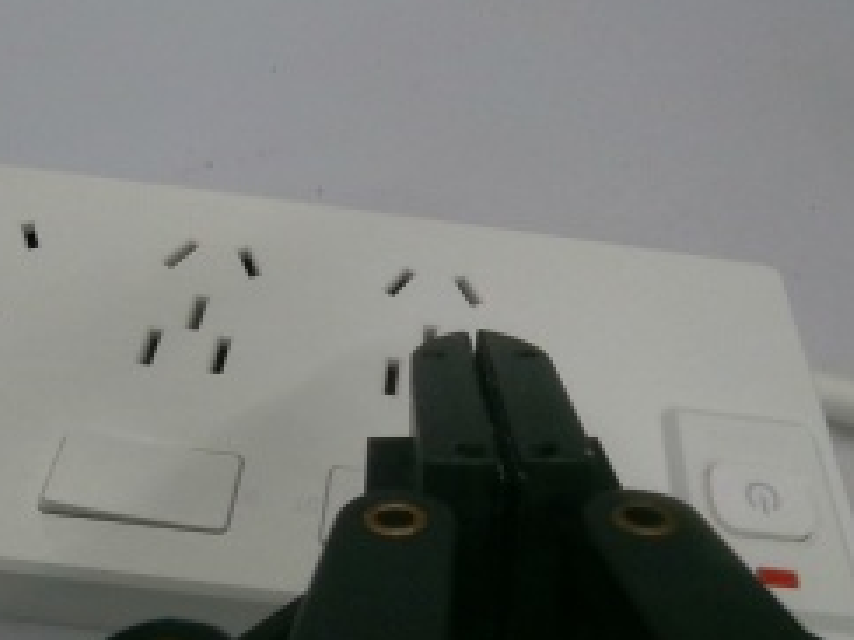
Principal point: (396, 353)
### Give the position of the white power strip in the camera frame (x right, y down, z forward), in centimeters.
(-6.2, 0.5, 13.0)

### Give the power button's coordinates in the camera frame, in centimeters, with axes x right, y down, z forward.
(6.2, 2.4, 13.0)

